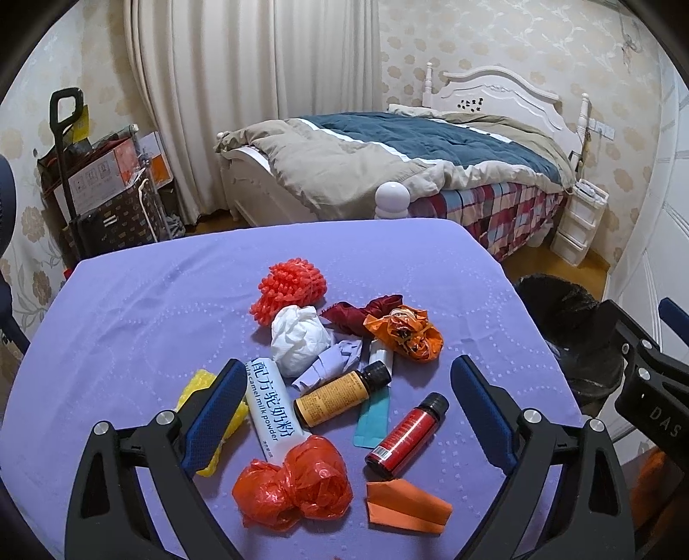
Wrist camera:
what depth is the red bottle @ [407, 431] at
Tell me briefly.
That's 155 millimetres.
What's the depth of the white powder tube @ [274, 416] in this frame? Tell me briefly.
That's 167 millimetres.
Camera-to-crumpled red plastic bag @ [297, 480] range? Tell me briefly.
I'd say 119 millimetres.
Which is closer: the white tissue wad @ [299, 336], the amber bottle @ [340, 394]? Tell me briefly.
The amber bottle.
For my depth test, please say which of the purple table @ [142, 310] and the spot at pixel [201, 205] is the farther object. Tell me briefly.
It's the spot at pixel [201, 205].
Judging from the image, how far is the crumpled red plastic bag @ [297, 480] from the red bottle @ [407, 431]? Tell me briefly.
Close to 79 millimetres.
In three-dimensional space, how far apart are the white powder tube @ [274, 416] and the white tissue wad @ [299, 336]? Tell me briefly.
About 65 millimetres, straight-line.
